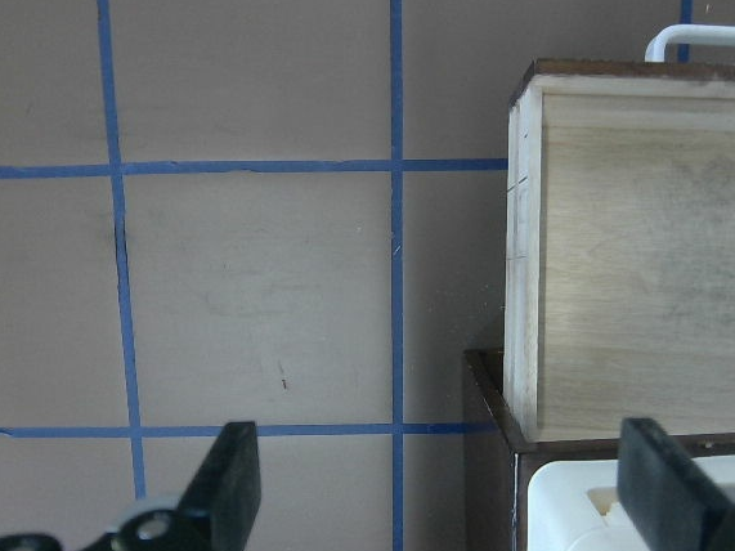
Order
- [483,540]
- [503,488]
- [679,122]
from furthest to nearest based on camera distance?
1. [483,540]
2. [679,122]
3. [503,488]

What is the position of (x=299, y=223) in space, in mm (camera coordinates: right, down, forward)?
(-58, -45, 521)

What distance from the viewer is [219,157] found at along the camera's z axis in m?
0.52

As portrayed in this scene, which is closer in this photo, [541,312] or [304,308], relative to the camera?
[541,312]

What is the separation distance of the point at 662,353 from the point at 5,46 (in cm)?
56.4

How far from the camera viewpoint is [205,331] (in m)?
0.54

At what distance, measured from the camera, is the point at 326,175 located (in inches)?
20.25

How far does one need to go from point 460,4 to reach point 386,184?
158 mm

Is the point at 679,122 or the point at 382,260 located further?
the point at 382,260

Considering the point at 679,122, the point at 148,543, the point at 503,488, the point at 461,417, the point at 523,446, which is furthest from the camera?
the point at 461,417

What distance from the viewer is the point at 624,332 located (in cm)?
40.0

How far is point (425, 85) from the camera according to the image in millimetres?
501

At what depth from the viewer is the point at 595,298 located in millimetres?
401

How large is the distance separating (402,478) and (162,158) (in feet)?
1.15

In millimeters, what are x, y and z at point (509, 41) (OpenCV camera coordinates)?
(117, -193, 494)

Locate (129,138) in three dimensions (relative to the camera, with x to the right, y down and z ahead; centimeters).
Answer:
(-20.0, -11.5, 51.6)

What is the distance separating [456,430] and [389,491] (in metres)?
0.08

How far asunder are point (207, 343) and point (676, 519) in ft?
1.55

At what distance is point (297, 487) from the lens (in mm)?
554

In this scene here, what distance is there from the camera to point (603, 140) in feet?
1.33

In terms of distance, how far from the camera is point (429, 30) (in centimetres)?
49.5

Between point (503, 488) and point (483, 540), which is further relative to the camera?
point (483, 540)

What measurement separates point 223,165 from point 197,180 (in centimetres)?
2.6
